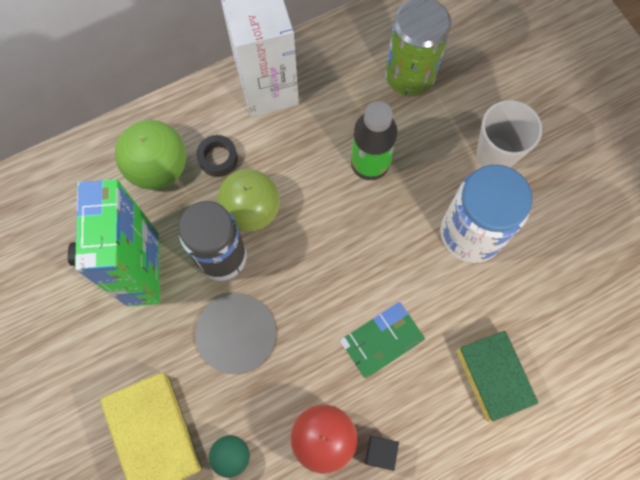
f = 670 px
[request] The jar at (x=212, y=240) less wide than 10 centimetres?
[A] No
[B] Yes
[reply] [B]
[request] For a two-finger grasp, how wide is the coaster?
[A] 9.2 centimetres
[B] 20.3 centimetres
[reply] [A]
